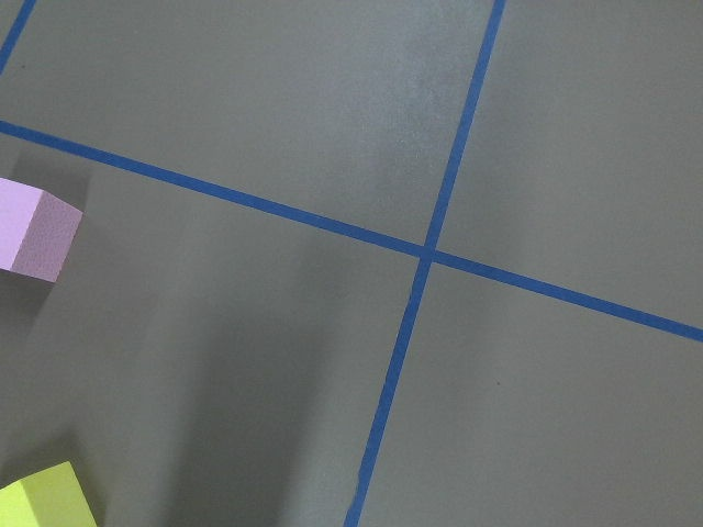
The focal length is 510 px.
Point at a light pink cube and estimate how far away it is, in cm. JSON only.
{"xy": [37, 224], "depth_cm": 36.2}
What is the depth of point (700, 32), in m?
0.458
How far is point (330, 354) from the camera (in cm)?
40.0
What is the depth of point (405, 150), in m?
0.431
